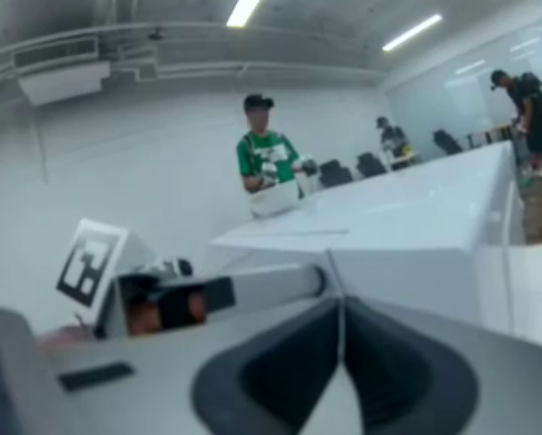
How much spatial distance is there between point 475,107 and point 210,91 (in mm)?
4944

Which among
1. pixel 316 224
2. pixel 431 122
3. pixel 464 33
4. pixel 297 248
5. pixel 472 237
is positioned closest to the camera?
pixel 472 237

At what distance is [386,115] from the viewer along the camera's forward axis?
4.958m

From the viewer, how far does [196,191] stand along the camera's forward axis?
123.88 inches

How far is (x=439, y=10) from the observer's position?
111.76 inches

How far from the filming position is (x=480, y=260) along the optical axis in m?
0.088

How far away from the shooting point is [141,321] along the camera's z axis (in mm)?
156

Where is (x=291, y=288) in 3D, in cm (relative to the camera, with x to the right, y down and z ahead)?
(1.3, 4.9, 16.1)

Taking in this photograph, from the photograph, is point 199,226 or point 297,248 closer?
point 297,248

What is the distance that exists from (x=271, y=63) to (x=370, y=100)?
2958 mm

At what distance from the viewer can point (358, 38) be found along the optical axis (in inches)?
154.76

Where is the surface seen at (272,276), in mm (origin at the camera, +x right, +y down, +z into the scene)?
(0, 39, 158)

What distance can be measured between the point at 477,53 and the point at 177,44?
5327 mm

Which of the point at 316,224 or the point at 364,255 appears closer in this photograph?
the point at 364,255

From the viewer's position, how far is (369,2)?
2.983 m

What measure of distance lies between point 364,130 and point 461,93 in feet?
7.465

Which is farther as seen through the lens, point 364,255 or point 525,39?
point 525,39

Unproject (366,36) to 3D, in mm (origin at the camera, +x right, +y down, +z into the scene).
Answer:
(1896, -4001, 3976)

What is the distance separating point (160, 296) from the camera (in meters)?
0.153

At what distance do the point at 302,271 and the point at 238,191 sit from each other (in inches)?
129.12

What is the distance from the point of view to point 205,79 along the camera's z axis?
10.643 feet

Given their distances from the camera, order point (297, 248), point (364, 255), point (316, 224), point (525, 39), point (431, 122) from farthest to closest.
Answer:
point (431, 122)
point (525, 39)
point (316, 224)
point (297, 248)
point (364, 255)

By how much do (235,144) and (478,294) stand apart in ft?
11.606
